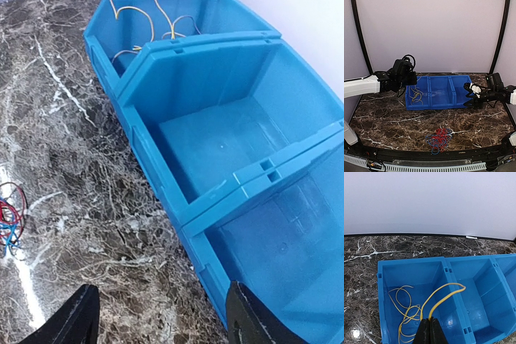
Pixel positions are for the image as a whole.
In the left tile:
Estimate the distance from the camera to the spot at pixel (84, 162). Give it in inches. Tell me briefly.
Approximately 11.0 inches.

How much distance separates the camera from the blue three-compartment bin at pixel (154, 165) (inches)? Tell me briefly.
Estimated at 9.2 inches.

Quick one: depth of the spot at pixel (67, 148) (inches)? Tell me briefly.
Around 11.2 inches.

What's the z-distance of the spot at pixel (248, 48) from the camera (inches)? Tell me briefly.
About 10.4 inches from the camera.

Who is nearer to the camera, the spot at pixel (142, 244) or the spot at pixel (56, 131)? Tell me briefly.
It's the spot at pixel (142, 244).

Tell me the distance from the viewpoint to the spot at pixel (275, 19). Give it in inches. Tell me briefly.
Roughly 20.0 inches from the viewpoint.

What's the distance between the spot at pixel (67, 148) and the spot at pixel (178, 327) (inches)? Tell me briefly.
About 9.5 inches, straight-line.

